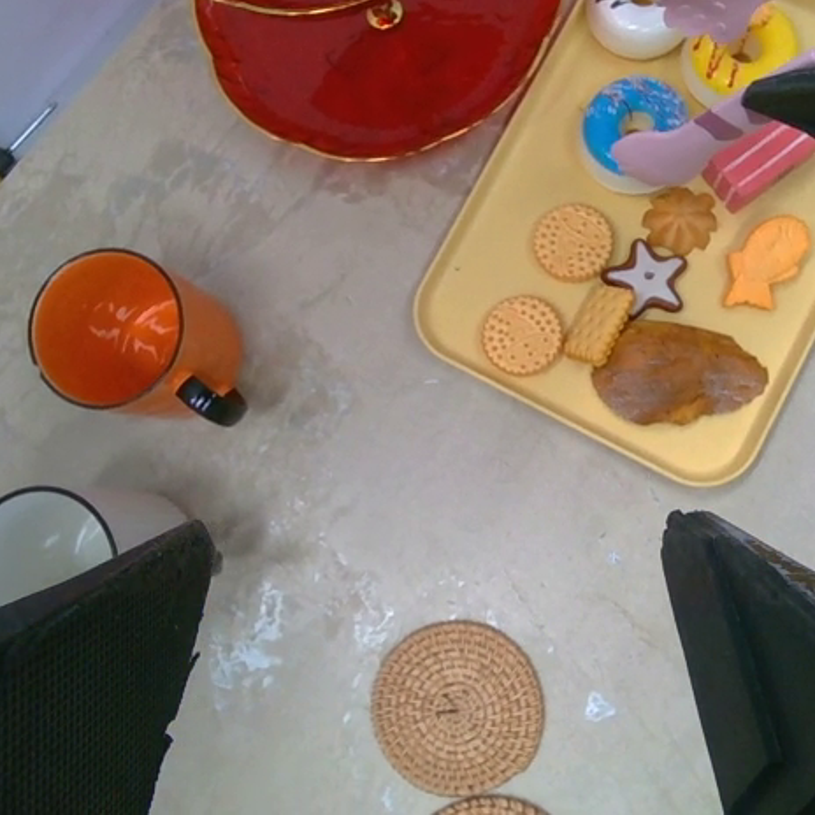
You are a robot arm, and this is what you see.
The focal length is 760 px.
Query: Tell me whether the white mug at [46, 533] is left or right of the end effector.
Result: left
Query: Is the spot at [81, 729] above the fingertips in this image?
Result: no
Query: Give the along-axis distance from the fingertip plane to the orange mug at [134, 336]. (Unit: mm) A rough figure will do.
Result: 266 millimetres
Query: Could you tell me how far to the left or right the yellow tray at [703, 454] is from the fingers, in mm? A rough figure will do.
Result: right: 133 millimetres
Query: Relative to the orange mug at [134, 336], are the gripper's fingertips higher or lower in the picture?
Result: lower
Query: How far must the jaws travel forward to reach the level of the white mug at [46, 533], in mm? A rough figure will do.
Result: 139 millimetres
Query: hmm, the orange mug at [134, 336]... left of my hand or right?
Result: left
